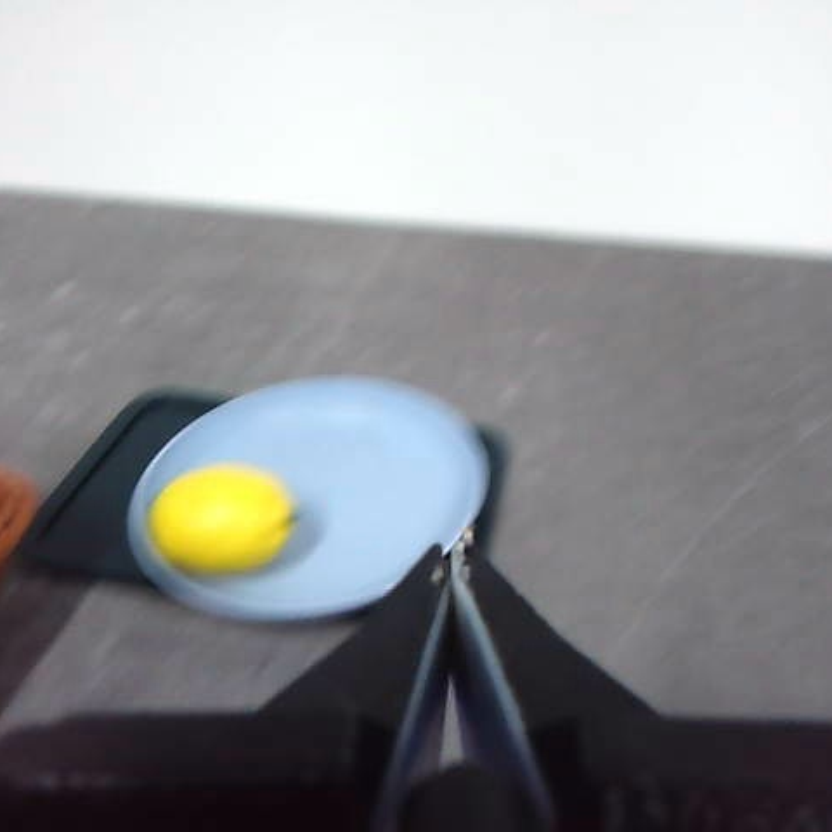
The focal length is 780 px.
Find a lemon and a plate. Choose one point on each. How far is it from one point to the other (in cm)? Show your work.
Lemon: at (221, 519), depth ≈ 39.8 cm
Plate: at (382, 467), depth ≈ 50.0 cm
Offset in the image plane ≈ 7.5 cm
Depth offset = 50.0 - 39.8 = 10.2 cm
Total distance = √(offset in the image plane² + depth offset²) = √(7.5² + 10.2²) = 12.7 cm
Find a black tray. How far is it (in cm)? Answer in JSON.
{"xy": [78, 529], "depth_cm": 46.3}
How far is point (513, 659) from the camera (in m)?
0.09
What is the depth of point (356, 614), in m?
0.42
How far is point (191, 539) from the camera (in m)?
0.40
